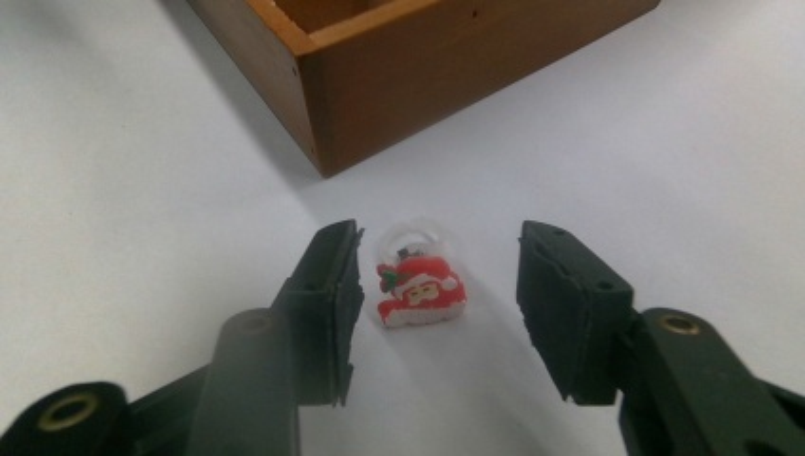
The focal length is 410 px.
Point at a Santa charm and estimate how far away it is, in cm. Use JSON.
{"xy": [424, 285], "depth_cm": 10.8}
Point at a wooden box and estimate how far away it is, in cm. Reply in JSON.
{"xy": [361, 69], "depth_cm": 11.8}
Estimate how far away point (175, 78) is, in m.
0.174
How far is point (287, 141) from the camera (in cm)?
15.6
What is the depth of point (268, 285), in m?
0.125
